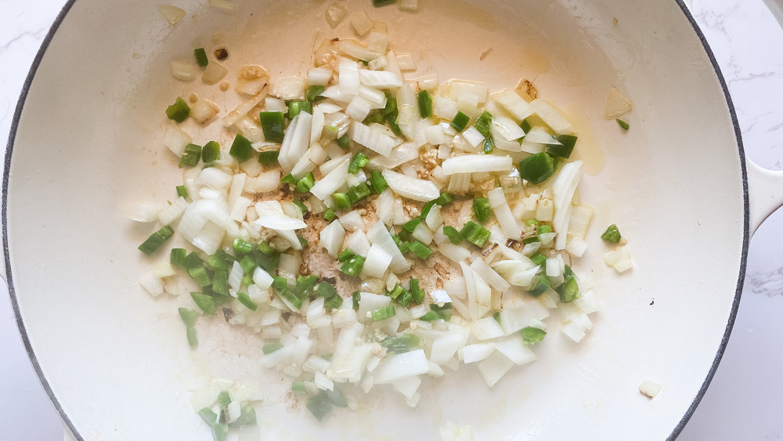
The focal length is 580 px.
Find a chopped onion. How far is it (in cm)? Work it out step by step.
Pixel: (477, 164)
Endpoints: (441, 165), (513, 162)
Size in the image = √((513 − 441)² + (165 − 162)²) = 72 px
Physical size ≈ 2.9 cm
Depth = focal length × physical size / size in the image = 580 × 2.9 / 72 = 23.4 cm
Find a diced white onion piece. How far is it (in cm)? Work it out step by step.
Pixel: (564, 200)
Endpoints: (557, 248), (570, 162)
Size in the image = √((570 − 557)² + (248 − 162)²) = 87 px
Physical size ≈ 3.5 cm
Depth = focal length × physical size / size in the image = 580 × 3.5 / 87 = 23.3 cm
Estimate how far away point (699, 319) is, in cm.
23.1
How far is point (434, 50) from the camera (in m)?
0.244
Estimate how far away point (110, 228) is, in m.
0.240
